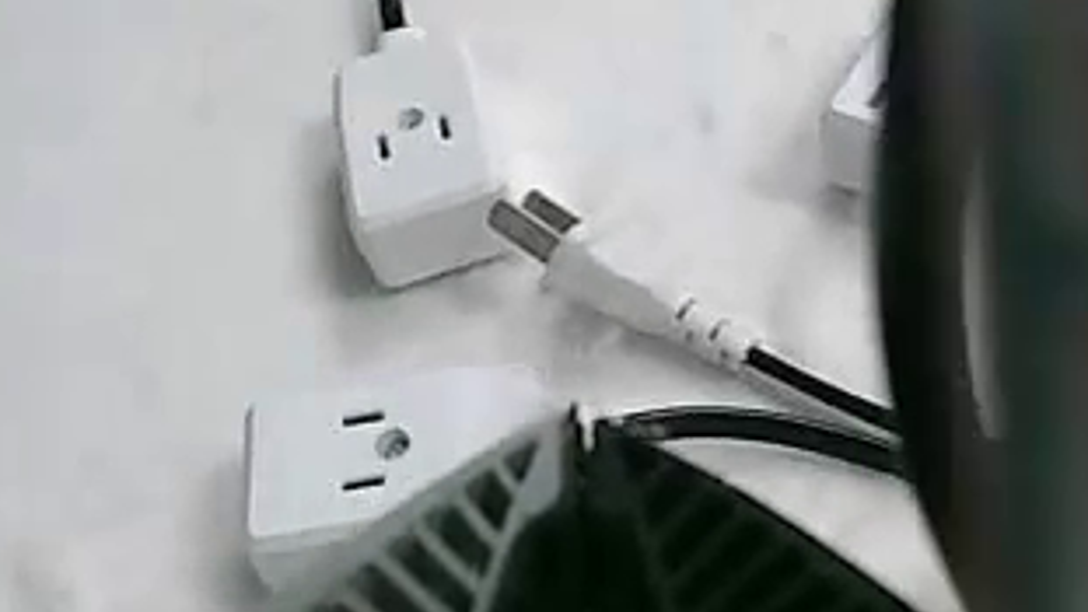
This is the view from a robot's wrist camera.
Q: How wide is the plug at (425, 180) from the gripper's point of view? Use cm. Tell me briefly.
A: Close to 2.7 centimetres.
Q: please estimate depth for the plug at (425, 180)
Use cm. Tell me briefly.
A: Depth: 29.5 centimetres.
